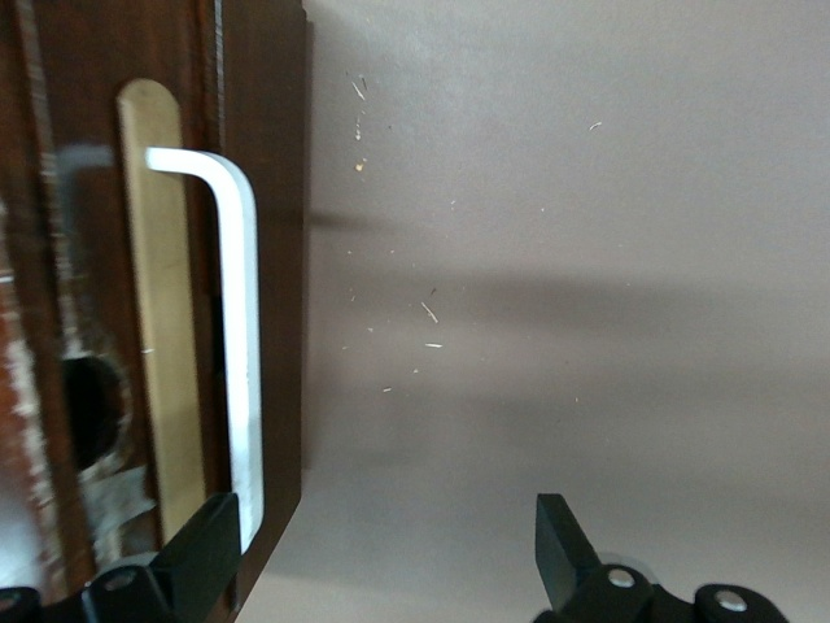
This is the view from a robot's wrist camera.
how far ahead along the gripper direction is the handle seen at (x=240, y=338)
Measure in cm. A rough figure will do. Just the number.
2
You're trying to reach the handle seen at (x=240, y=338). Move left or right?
left
